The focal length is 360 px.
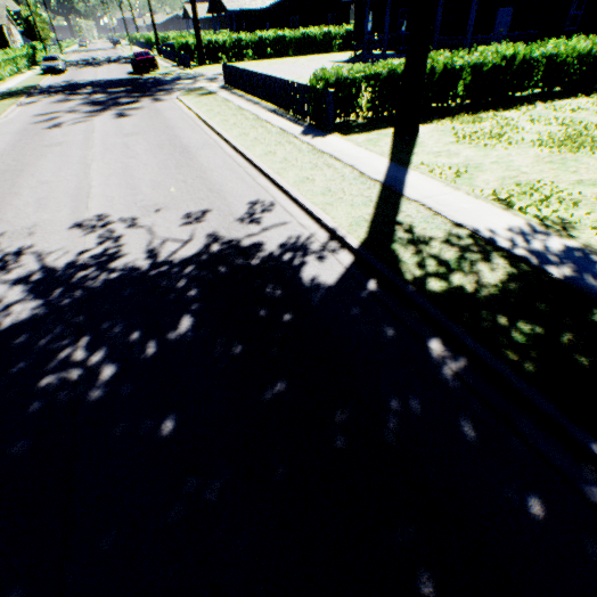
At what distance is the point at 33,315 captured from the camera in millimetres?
5242

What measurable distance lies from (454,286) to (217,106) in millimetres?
16559

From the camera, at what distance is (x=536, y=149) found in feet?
34.5

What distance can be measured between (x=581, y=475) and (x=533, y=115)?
14757 millimetres

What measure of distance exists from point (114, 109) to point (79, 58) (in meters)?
56.4

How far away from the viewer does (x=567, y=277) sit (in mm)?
5404

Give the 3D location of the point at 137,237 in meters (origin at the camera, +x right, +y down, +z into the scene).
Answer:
(-3.19, -1.21, 7.10)

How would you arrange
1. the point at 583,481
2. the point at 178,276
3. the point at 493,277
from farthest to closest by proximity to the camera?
1. the point at 178,276
2. the point at 493,277
3. the point at 583,481

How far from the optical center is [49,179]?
10.1 metres

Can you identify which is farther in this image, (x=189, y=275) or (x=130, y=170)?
(x=130, y=170)

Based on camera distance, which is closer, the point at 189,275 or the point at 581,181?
the point at 189,275

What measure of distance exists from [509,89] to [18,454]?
20443 millimetres

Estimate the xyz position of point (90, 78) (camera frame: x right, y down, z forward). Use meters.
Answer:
(-18.91, -20.04, 32.54)

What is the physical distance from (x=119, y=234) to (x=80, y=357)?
3.50 metres

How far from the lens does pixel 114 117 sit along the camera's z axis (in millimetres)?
16978

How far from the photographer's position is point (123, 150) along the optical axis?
12245 mm

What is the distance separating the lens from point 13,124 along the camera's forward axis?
1670 centimetres

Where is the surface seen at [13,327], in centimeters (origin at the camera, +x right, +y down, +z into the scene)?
(-404, 41, 503)

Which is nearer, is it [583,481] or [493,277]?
[583,481]

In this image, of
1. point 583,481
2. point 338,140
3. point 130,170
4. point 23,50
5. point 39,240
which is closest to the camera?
point 583,481

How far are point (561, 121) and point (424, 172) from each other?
7517 mm

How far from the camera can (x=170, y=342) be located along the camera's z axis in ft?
15.4

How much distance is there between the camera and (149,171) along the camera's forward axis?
10374 millimetres
